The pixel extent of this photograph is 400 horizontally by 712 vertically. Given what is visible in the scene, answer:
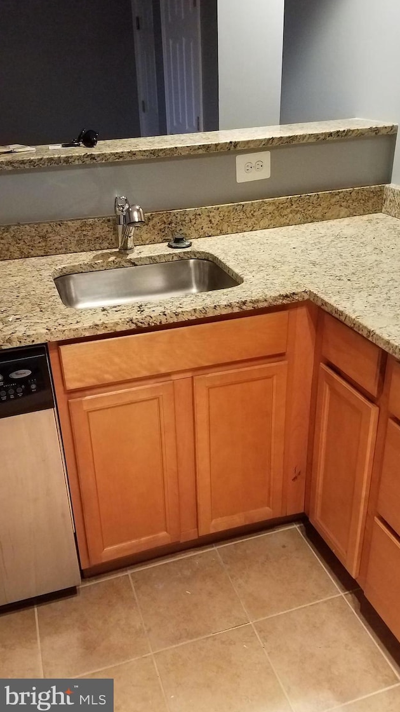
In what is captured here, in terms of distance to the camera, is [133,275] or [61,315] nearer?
[61,315]

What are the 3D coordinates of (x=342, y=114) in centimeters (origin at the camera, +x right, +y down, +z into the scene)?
(56, -95, 220)

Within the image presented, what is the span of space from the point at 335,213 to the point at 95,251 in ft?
2.87

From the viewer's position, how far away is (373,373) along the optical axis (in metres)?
1.29

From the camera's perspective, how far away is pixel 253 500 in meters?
1.73

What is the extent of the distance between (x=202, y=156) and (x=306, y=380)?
0.82m

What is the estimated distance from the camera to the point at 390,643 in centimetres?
149

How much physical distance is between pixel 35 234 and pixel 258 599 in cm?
129

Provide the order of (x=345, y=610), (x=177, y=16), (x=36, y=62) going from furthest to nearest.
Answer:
(x=36, y=62) → (x=177, y=16) → (x=345, y=610)

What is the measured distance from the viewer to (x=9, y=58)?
499 cm

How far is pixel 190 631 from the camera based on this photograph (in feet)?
5.05

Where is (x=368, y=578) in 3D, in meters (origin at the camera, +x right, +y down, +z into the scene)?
(0.44, 0.58, 1.47)

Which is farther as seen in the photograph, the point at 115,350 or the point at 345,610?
the point at 345,610

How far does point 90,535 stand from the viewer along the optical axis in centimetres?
159

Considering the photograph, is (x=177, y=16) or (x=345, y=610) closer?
(x=345, y=610)

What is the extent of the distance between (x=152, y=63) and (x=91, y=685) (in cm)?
521

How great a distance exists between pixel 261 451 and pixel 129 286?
668mm

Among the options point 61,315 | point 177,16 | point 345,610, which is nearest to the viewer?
point 61,315

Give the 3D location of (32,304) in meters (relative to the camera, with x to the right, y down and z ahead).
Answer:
(-0.42, -0.13, 1.42)

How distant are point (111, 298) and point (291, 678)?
1.18m

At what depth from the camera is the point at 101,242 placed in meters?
1.82

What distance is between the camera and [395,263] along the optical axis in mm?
1598

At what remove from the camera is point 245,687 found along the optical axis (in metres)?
1.40
